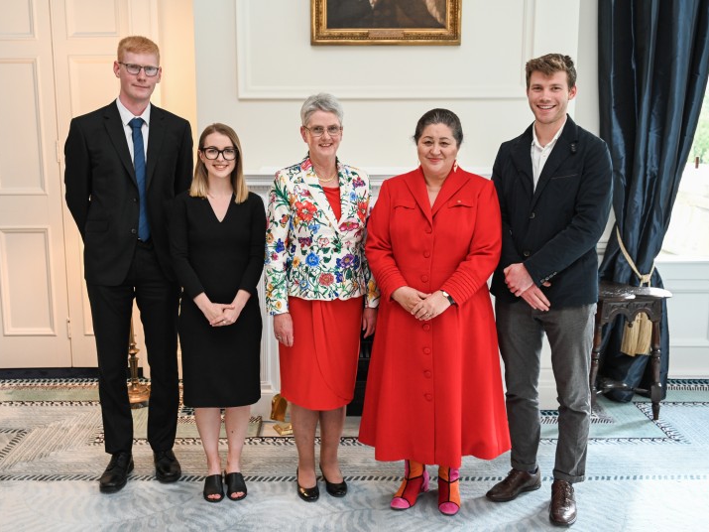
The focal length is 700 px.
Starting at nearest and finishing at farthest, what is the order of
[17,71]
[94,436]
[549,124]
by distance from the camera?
[549,124], [94,436], [17,71]

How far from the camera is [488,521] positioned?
247 centimetres

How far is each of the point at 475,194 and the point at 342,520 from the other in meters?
1.22

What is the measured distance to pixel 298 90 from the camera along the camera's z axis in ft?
10.7

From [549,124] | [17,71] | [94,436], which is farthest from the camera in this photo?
[17,71]

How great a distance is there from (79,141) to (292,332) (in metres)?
1.01

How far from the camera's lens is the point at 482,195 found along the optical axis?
2365mm

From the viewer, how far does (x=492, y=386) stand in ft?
7.97

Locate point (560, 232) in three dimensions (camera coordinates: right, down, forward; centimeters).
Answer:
(67, -11, 229)

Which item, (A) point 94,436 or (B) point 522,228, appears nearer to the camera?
(B) point 522,228

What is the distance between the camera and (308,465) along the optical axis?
262 centimetres

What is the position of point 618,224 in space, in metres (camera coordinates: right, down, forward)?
(1.35, -0.21, 3.60)

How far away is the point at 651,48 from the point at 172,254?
251cm

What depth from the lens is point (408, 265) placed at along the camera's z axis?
2.38 metres

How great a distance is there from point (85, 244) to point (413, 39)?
171 centimetres

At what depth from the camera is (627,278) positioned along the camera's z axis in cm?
362

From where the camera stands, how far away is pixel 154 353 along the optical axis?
8.68 feet

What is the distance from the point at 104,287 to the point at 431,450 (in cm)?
131

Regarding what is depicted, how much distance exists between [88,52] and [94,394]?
1847 mm

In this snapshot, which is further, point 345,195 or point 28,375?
point 28,375

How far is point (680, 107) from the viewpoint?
11.4ft

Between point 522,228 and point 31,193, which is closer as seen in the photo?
point 522,228

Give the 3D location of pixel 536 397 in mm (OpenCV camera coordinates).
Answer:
(660, 475, 2546)
